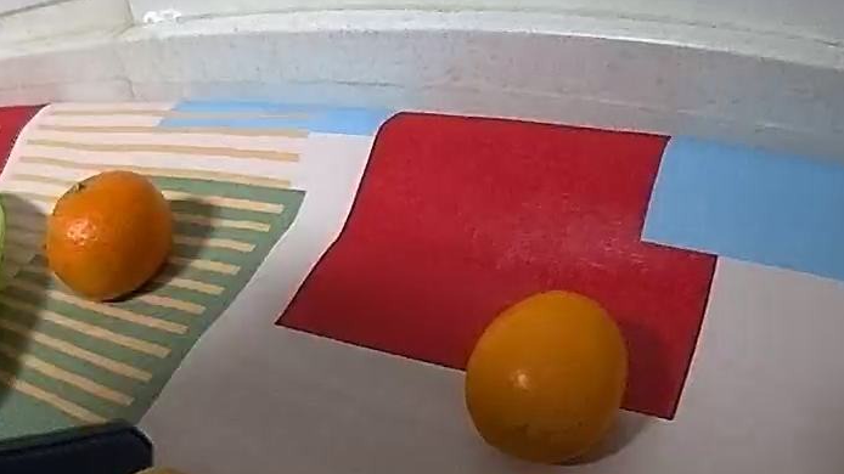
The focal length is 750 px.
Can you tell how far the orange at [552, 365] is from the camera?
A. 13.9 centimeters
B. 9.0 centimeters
A
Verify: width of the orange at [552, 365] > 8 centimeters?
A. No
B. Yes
A
